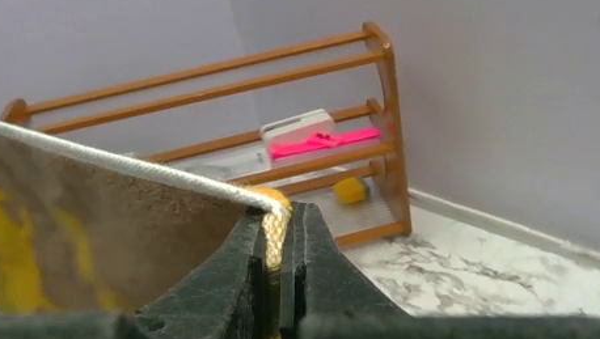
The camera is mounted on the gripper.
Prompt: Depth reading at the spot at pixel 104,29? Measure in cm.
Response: Roughly 88.2 cm

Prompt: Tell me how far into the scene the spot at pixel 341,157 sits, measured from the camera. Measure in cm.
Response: Roughly 76.2 cm

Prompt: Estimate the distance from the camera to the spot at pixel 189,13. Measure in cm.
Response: Roughly 98.2 cm

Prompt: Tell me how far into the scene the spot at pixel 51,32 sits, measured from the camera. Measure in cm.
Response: Roughly 82.7 cm

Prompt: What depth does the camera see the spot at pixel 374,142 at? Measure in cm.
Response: Roughly 79.9 cm

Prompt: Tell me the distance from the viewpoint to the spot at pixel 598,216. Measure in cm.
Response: Roughly 73.1 cm

